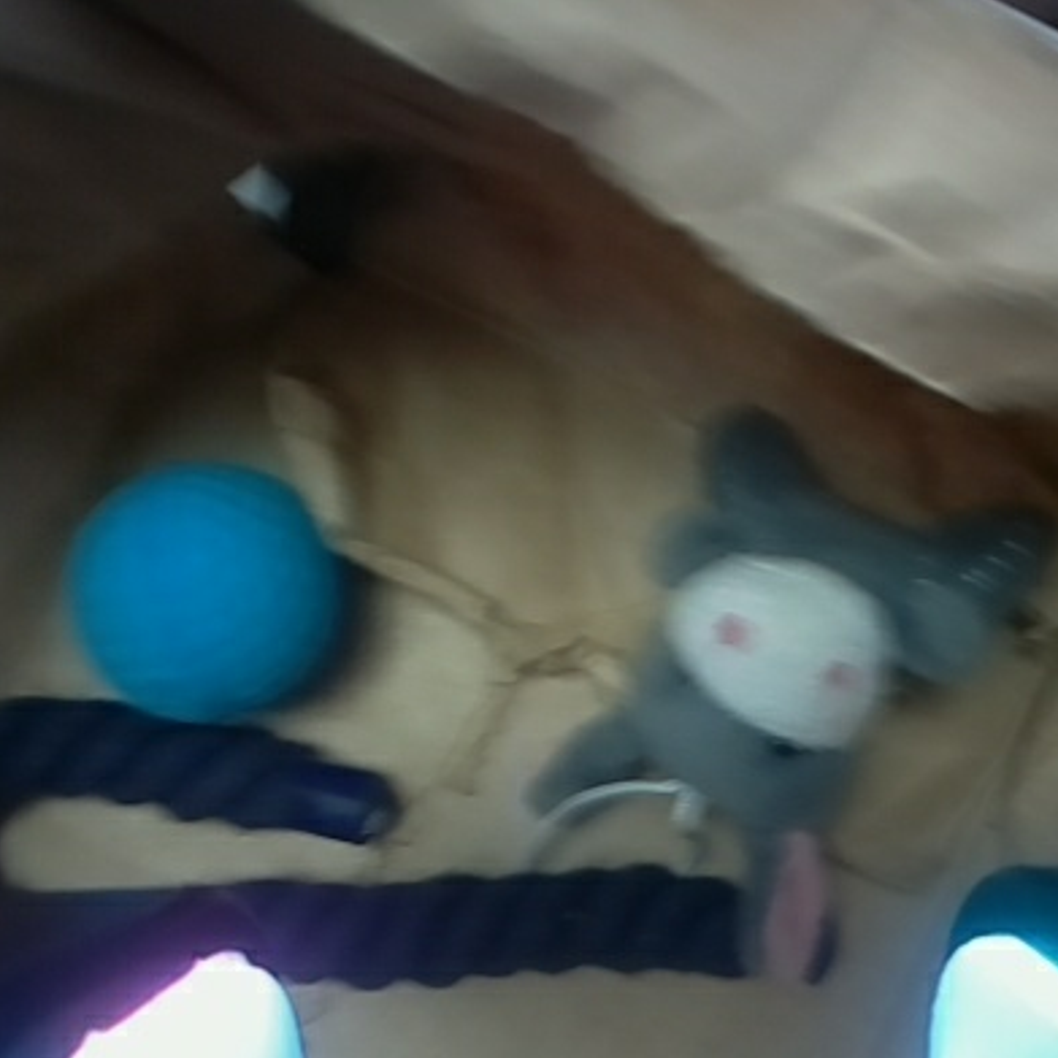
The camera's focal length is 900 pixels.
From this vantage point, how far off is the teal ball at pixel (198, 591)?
Close to 13.3 centimetres.
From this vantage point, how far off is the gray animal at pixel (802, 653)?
Close to 11.8 centimetres.
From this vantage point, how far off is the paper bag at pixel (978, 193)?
Close to 6.4 centimetres.
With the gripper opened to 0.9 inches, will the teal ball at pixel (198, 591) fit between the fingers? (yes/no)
no
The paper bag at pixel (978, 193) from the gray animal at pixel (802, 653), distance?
Looks like 6.4 centimetres.
